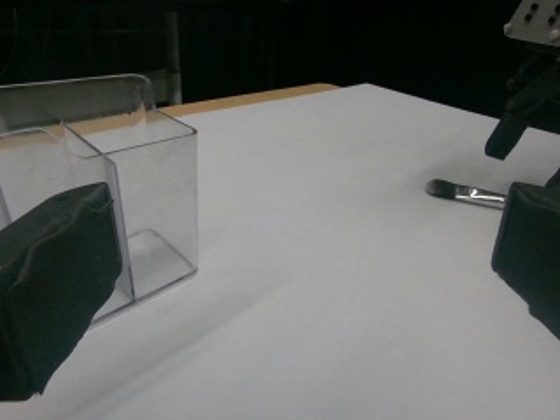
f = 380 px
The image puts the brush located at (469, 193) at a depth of 13.1 inches.
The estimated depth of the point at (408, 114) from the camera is 22.2 inches.
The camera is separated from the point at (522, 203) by 3.1 inches.
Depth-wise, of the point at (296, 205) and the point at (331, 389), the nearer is the point at (331, 389).
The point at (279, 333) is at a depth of 7.5 inches.
